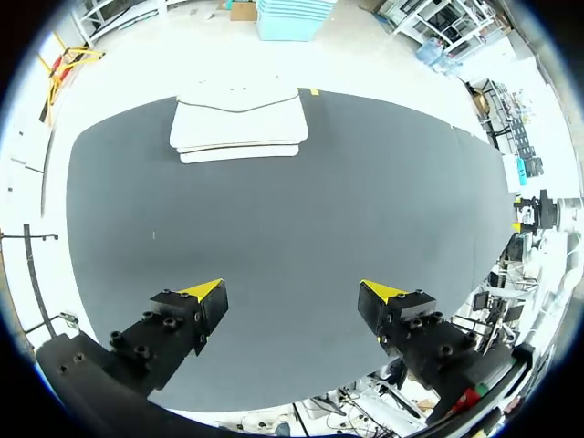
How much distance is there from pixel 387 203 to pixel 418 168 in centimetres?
15.8

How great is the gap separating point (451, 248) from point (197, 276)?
65.1cm

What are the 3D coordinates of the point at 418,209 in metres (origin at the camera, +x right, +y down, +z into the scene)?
(0.304, -0.019, 0.392)

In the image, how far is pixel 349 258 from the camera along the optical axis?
33.9cm

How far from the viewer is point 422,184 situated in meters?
0.401

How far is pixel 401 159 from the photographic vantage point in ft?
1.269

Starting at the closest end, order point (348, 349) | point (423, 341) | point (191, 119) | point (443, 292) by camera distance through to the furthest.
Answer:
1. point (423, 341)
2. point (191, 119)
3. point (348, 349)
4. point (443, 292)

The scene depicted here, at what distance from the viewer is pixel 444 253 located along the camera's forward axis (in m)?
0.420

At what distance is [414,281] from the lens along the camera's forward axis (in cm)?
38.3

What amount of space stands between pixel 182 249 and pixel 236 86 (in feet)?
0.893

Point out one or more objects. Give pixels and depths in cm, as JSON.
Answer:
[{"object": "bag", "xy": [239, 128], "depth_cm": 23.8}]

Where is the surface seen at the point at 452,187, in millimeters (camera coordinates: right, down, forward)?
(501, -93, 444)

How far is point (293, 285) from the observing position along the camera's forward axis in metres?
0.312

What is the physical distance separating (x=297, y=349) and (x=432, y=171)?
1.788ft

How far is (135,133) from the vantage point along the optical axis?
0.829 feet

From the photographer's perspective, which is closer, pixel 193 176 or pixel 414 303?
pixel 414 303

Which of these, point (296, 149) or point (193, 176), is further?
point (296, 149)

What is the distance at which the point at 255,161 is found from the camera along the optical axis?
0.307 m
